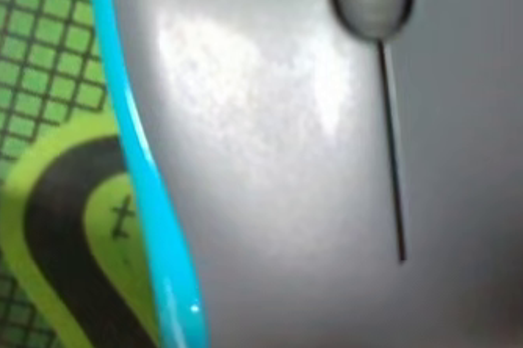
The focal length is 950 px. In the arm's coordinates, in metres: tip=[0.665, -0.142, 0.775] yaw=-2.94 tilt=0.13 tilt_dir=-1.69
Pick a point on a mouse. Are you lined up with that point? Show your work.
Mouse: pixel (364, 113)
Going straight down, the gripper lands at: (284, 272)
Error right in the picture ≈ 0.006 m
Error up in the picture ≈ 0.028 m
Picture right, in the arm's axes = (cos(yaw), sin(yaw)) = (cos(-2.94), sin(-2.94)) = (-0.980, -0.200)
Picture up, in the arm's axes = (-sin(yaw), cos(yaw)) = (0.200, -0.980)
Move = error right · picture right + error up · picture up = 0.006 · (-0.980, -0.200) + 0.028 · (0.200, -0.980) = (0.000, -0.029) m
New position = tip + move = (0.665, -0.142) + (0.000, -0.029) = (0.665, -0.171) m
Distance to move = √(0.000² + (-0.029)²) = 0.029 m
Lined up (within 0.02 m)? 0.029 ≥ 0.02, so no
